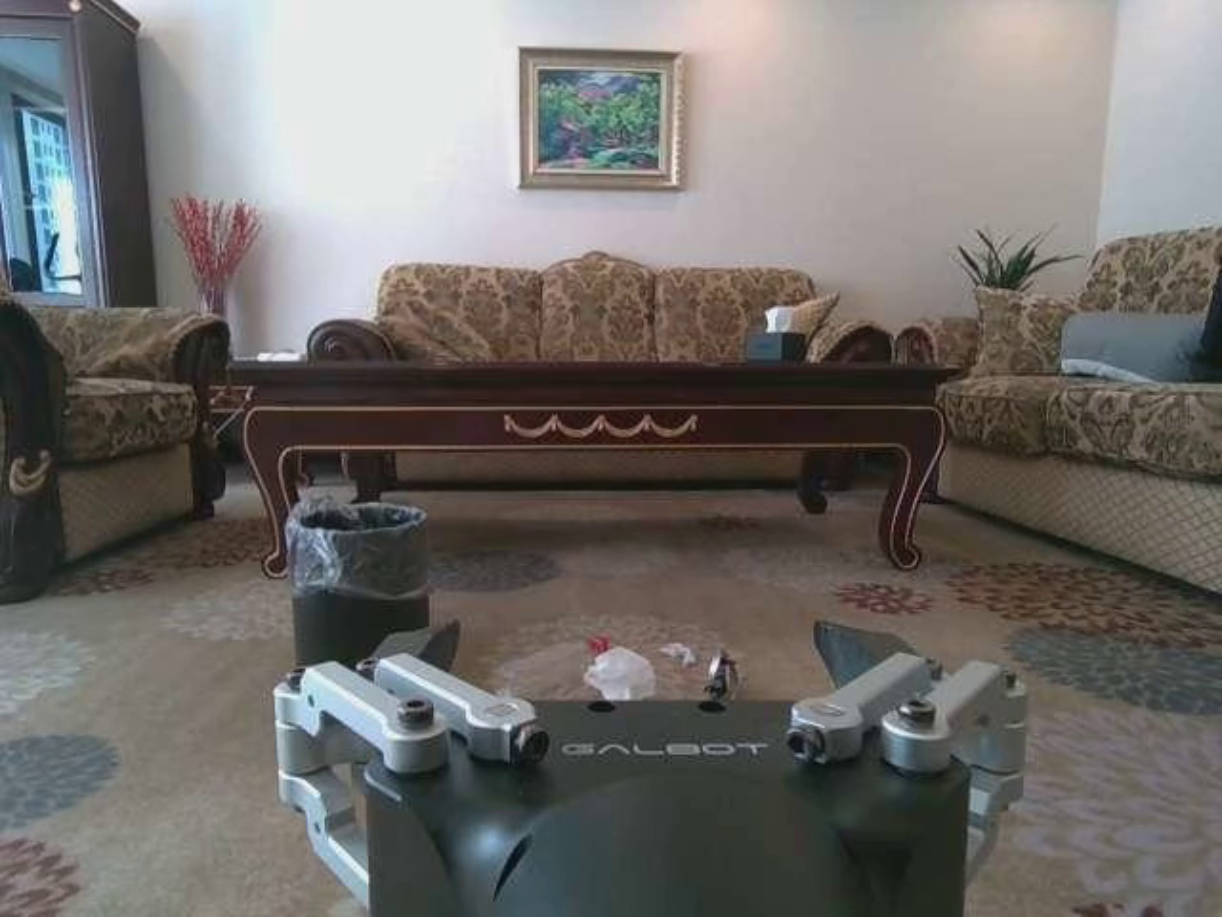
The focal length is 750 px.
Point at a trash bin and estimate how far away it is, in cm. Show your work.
Pixel: (358, 558)
Edge pixels: (290, 584), (426, 580)
Span in the image = √((426 - 290)² + (584 - 580)²) = 136 px
Actual span ≈ 20.2 cm
Depth = focal length · actual span / span in the image = 750 · 20.2 / 136 = 111.4 cm
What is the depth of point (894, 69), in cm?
367.4
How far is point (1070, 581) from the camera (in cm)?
174.4
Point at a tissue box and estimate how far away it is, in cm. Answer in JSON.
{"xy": [766, 344], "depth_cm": 207.1}
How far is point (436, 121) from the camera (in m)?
3.602
